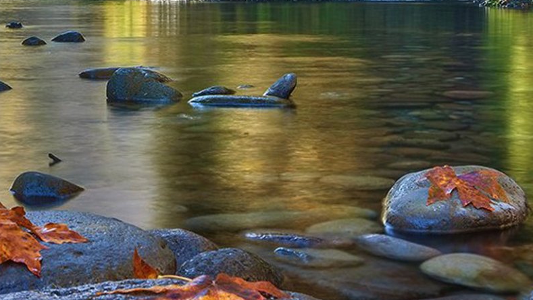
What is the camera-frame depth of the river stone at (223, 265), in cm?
254.7
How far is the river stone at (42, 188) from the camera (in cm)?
396.1
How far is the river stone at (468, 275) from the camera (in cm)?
285.4
